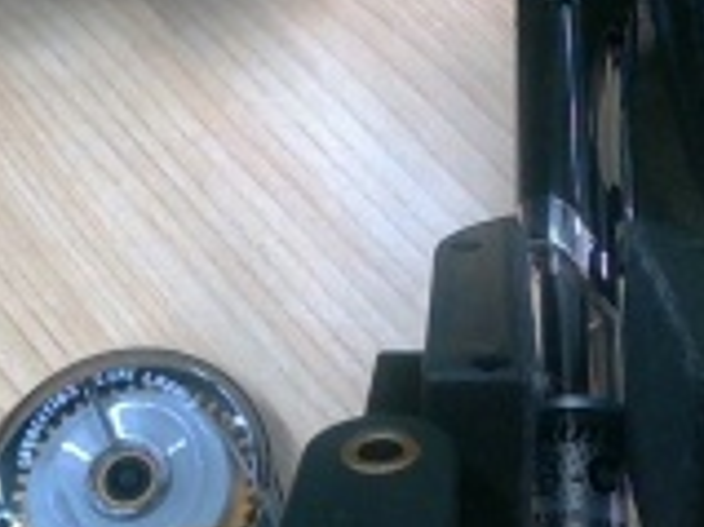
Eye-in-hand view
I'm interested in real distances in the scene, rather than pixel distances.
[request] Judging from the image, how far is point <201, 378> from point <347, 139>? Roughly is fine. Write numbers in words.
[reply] seventy-three millimetres
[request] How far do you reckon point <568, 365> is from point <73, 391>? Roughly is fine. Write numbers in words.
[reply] one hundred millimetres
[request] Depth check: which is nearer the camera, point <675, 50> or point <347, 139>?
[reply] point <675, 50>
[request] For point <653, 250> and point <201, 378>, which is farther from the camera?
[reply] point <201, 378>
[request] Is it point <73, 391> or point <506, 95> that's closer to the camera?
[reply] point <73, 391>
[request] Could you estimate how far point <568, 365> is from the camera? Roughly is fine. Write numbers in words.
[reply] one hundred one millimetres
